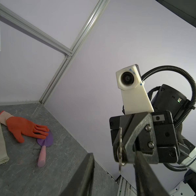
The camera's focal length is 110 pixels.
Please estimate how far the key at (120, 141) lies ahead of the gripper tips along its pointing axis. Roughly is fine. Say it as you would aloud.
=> one inch
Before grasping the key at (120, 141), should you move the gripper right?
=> yes
